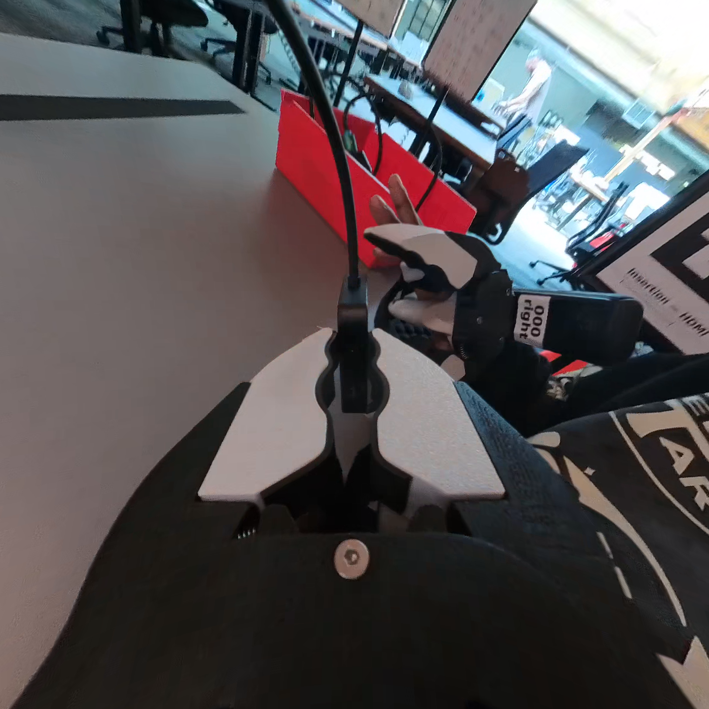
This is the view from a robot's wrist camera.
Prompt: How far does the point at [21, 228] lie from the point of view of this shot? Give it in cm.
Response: 23.8 cm

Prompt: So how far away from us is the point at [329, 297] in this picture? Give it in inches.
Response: 14.0 in

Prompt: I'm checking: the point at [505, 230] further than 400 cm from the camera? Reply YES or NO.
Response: NO

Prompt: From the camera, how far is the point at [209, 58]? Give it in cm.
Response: 288.2 cm

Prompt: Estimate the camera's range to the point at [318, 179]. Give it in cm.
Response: 44.0 cm

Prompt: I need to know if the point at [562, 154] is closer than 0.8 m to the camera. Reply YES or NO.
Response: NO

